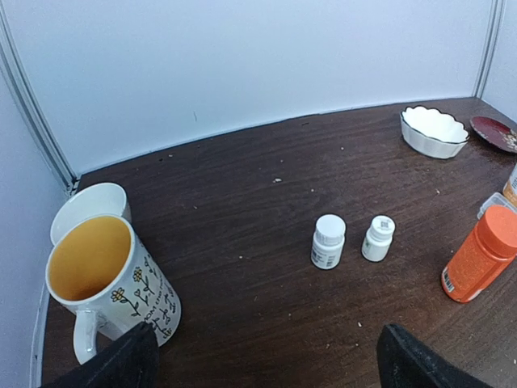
**Question:** If this photo is mirrored horizontally, which side of the orange-capped bottle seen at [489, 248] will the flower-patterned mug be on, right or left?
**Answer:** right

**Question:** In the picture, if the flower-patterned mug slid a little to the right, would the sideways gap between the flower-patterned mug and the orange-capped bottle seen at [489, 248] widen?
**Answer:** no

